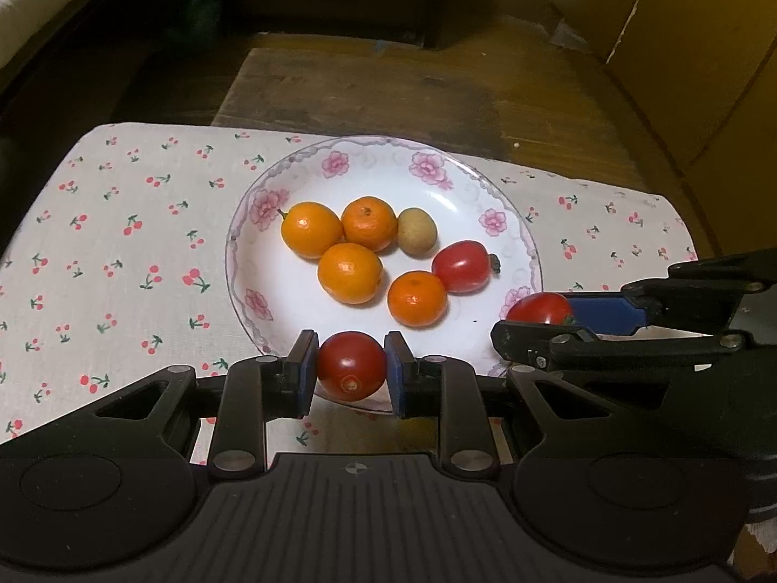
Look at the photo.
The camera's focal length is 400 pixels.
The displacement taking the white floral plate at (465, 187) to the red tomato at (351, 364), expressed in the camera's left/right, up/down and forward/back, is 3.1 in to the left, 3.3 in down and 5.2 in back.
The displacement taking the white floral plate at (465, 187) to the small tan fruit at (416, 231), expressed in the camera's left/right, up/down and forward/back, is 1.6 in to the left, 1.3 in down and 1.2 in back.
